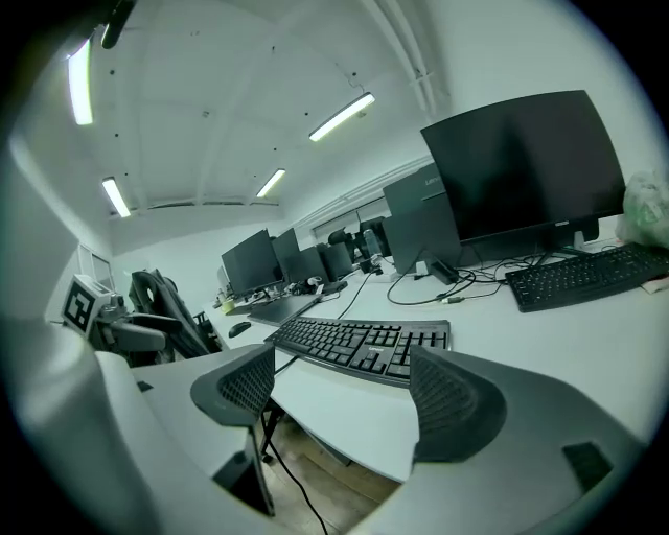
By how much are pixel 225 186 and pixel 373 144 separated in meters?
3.65

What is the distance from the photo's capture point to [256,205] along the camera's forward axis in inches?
172.76

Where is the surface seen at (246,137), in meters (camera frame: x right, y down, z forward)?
(-1.649, -2.382, 2.150)

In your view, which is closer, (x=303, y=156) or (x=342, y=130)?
(x=342, y=130)

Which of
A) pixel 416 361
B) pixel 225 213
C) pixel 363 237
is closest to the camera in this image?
pixel 416 361

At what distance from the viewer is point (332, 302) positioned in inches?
24.37

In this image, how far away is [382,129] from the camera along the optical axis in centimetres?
247.8

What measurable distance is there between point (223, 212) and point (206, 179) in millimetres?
1062

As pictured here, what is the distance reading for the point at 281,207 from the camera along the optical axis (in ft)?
15.77

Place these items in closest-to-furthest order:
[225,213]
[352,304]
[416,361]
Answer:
[416,361] → [352,304] → [225,213]

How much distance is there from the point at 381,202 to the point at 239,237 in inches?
148.62

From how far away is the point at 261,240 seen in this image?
3.087 ft

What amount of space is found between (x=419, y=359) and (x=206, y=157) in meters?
3.89

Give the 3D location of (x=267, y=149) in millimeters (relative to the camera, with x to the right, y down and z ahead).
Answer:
(-1463, -2482, 2704)

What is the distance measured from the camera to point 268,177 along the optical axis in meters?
3.65

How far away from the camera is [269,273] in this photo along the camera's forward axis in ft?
3.18

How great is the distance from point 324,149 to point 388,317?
3.99 m

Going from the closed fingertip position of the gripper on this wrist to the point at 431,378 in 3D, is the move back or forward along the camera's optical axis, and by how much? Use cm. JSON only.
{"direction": "back", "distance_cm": 4.5}

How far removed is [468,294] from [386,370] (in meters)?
0.29

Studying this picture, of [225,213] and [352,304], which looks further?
[225,213]

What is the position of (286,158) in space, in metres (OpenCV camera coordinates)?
(-1.166, -2.572, 3.174)

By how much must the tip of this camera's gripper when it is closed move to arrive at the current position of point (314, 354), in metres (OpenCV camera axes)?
(-0.037, 0.118, 0.179)

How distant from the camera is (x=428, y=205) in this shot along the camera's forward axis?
475mm

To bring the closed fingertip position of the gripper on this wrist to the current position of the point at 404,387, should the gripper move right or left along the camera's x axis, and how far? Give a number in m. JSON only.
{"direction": "right", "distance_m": 0.097}

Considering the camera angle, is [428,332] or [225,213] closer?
[428,332]

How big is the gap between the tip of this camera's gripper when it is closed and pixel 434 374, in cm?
7.1

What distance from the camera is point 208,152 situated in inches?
79.90
